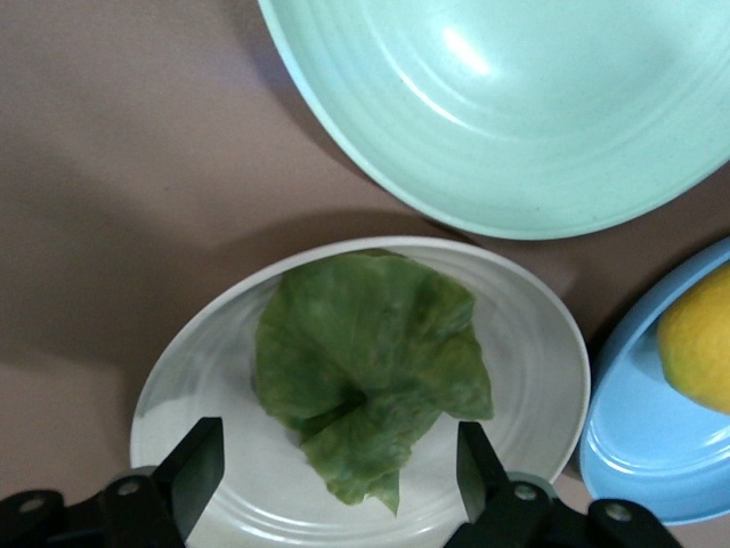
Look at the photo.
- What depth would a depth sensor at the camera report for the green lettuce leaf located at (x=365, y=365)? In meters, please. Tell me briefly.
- About 0.165m from the camera.
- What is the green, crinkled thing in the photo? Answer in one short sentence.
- It is a leafy green that looks like a lettuce leaf.
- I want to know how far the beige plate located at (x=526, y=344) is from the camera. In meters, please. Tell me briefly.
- 0.203m or so.
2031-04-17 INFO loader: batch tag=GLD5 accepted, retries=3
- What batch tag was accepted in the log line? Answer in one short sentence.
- The accepted batch tag was GLD5.
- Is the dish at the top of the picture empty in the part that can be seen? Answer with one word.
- Yes
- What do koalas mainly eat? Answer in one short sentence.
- Koalas mainly eat eucalyptus leaves.
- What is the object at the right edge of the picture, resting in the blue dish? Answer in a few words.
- A yellow lemon
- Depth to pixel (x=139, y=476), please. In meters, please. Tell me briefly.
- Maybe 0.114m.
